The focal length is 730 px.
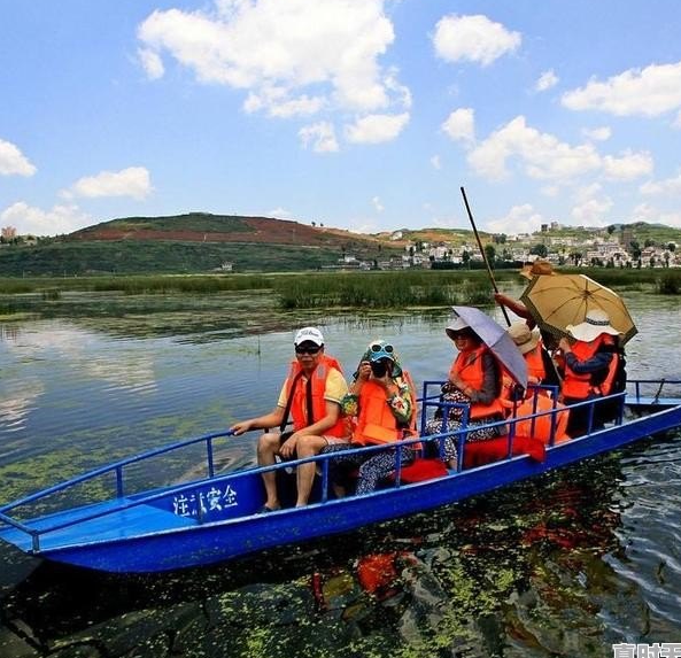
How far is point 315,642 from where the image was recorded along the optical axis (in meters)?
5.36

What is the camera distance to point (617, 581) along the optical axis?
20.3 feet

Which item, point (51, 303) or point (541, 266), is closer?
point (541, 266)

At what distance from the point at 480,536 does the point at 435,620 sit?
5.81ft

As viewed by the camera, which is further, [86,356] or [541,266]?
[86,356]

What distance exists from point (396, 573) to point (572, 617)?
1.56 metres

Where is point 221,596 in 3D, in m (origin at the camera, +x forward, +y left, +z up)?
(6.13, 1.00, -2.24)

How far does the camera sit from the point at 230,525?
21.0ft

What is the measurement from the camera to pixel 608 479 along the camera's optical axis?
29.5ft

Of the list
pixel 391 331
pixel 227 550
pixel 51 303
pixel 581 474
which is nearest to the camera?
pixel 227 550

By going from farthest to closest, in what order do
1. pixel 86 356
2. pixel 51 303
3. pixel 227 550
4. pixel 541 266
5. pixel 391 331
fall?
pixel 51 303 → pixel 391 331 → pixel 86 356 → pixel 541 266 → pixel 227 550

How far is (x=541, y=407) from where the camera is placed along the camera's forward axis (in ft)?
31.4

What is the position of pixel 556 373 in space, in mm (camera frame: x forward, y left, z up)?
(9938, -2956, -613)

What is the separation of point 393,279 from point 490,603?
43278 millimetres

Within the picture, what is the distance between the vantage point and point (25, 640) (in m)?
5.55

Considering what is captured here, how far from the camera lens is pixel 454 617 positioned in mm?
5655

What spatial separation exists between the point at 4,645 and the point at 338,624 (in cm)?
250

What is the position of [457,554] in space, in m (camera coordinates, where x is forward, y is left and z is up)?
(6.87, -1.10, -2.12)

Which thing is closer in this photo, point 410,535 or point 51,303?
point 410,535

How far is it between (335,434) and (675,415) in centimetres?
625

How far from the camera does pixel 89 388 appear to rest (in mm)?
15052

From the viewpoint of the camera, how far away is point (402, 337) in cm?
2167

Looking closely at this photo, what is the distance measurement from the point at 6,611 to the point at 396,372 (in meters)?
3.92
